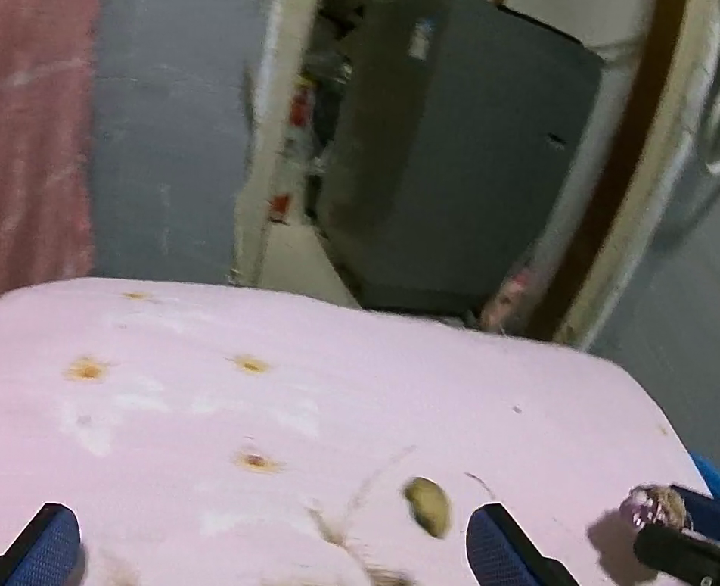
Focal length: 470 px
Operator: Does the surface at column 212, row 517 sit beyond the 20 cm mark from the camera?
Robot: No.
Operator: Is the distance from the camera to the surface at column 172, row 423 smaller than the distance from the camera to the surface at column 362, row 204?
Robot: Yes.
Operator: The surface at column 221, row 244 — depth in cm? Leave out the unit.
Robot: 63.0
